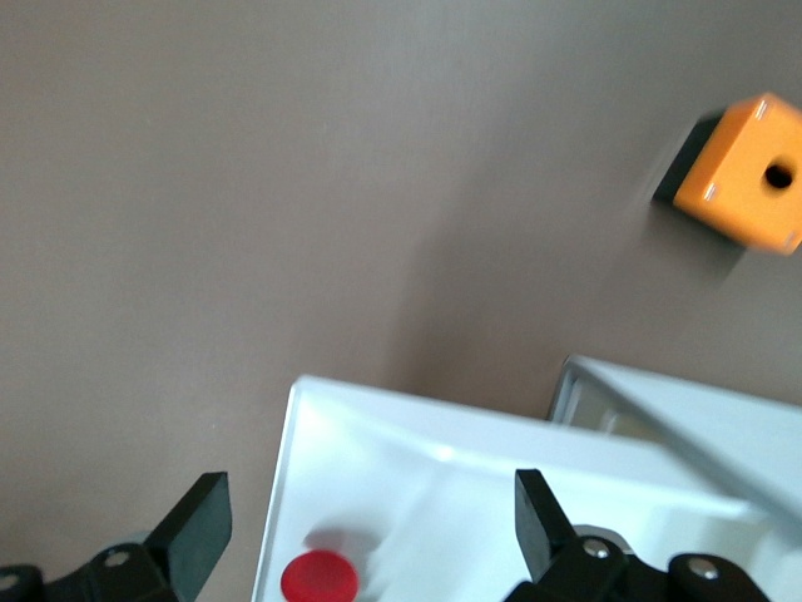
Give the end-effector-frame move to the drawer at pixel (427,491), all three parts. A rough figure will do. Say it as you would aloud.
right by two centimetres, down by five centimetres, forward by eight centimetres
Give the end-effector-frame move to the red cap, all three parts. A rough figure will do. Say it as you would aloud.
left by three centimetres, down by nine centimetres, forward by seven centimetres
